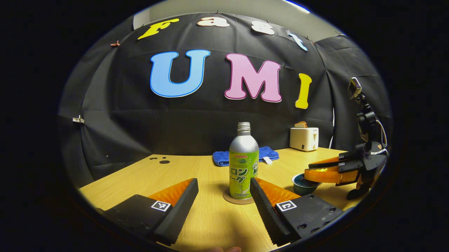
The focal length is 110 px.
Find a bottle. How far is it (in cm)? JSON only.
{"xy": [243, 148], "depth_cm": 20.7}
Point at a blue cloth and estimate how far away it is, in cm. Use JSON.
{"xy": [220, 156], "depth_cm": 49.1}
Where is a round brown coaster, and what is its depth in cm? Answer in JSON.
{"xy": [226, 195], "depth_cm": 22.8}
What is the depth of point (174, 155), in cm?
56.4
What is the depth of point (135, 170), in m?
0.303
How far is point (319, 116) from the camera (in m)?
0.698
